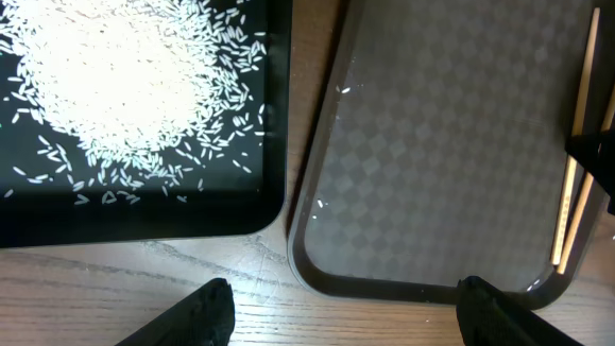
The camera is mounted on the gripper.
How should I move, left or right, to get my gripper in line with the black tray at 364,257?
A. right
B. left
A
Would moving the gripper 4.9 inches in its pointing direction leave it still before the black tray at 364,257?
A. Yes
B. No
A
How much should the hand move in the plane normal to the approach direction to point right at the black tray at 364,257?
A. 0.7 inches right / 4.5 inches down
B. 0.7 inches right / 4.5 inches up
A
